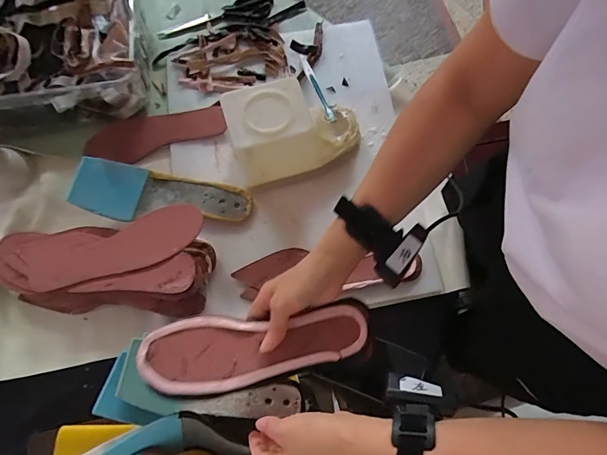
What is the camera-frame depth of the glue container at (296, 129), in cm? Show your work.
Edge pixels: (230, 144), (352, 111)
Real size across the line of sight ≈ 18.6 cm
Size in the image = sqrt((352 - 230)^2 + (144 - 111)^2) = 126 px
Focal length ≈ 390 px
Distance from the camera = focal length * real size / size in the image = 390 * 18.6 / 126 = 57.6 cm
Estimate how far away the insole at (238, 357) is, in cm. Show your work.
Edge pixels: (136, 360), (367, 339)
Real size across the line of sight ≈ 24.9 cm
Size in the image = sqrt((367 - 136)^2 + (360 - 339)^2) = 232 px
Distance from the camera = focal length * real size / size in the image = 390 * 24.9 / 232 = 41.9 cm
